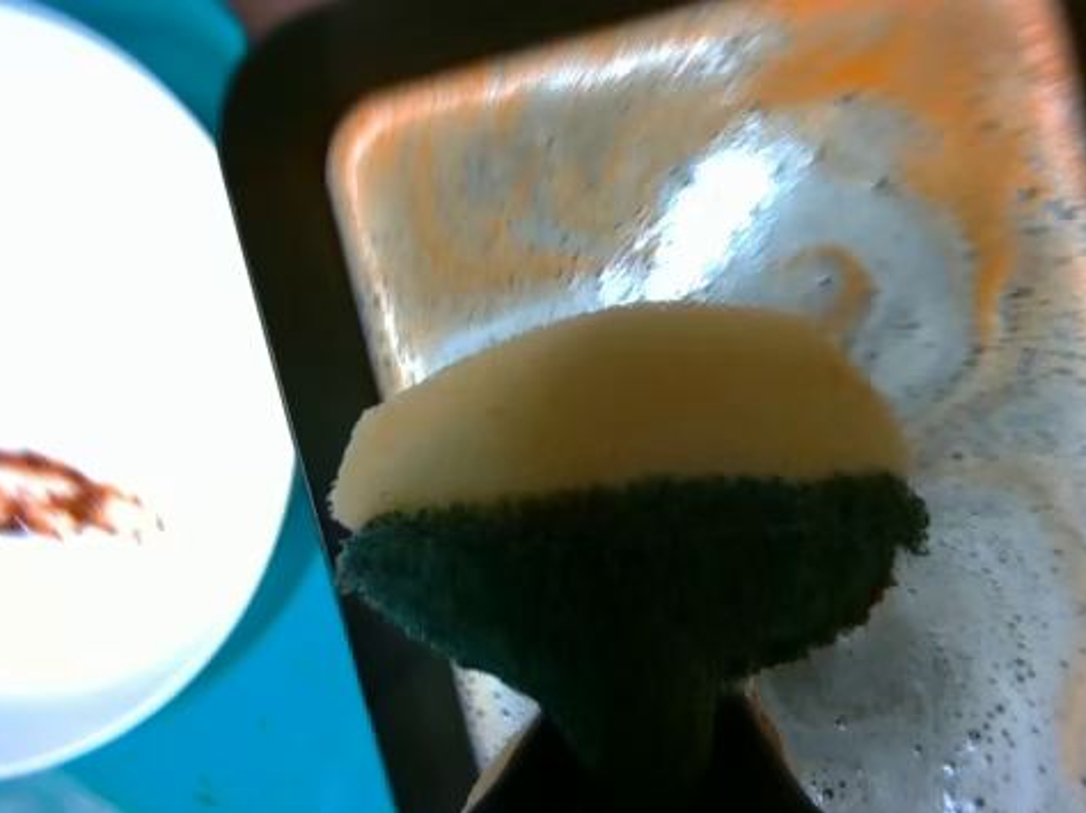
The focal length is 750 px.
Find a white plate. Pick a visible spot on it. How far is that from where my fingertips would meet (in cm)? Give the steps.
Where the fingertips would meet: pixel (642, 682), depth ≈ 9.5 cm
White plate: pixel (92, 356), depth ≈ 19.0 cm
Forward = object depth − fingertip depth = 19.0 − 9.5 = 9.5 cm
Right of the fingertips ≈ -14.2 cm
Down from the fingertips ≈ -4.9 cm
Total distance = √(forward² + right² + down²) = √(9.5² + (-14.2)² + (-4.9)²) = 17.8 cm
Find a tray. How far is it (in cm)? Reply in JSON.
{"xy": [796, 156], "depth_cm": 17.1}
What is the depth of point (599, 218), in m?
0.175
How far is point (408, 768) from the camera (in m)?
0.162
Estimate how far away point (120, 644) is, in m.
0.194
